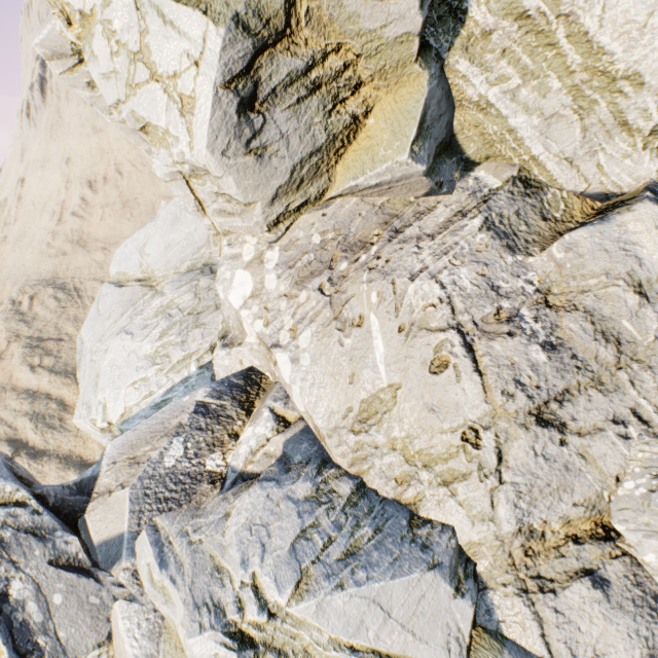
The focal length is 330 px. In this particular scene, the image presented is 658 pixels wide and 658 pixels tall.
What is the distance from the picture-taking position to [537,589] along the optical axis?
5.78m

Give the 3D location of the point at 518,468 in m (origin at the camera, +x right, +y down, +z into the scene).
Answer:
(3.55, 2.61, 6.16)

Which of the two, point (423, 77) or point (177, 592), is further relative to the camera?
point (423, 77)

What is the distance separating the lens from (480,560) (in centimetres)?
607

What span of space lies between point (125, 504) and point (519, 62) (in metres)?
12.6

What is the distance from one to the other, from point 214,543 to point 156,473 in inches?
90.0

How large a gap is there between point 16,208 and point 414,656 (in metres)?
48.1

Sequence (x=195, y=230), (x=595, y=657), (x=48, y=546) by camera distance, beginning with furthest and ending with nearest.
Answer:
(x=195, y=230) > (x=48, y=546) > (x=595, y=657)

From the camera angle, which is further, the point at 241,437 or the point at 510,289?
the point at 241,437

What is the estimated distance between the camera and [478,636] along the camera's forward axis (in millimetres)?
5707

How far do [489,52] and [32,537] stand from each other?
45.9 feet

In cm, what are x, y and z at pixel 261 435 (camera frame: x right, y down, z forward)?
(-158, 250, 774)

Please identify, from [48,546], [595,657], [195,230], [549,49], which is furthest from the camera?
[195,230]

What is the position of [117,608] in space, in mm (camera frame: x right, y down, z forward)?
(-4310, 5694, 6711)

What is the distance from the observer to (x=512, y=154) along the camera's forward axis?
774 cm

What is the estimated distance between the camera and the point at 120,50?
704cm

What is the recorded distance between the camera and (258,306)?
8.55m

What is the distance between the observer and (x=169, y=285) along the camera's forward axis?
13.1m

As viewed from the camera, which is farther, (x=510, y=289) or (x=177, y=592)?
(x=510, y=289)

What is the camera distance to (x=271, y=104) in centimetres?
709

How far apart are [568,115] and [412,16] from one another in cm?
378

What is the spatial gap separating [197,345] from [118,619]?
7312 millimetres

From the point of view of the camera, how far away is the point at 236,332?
9.13m
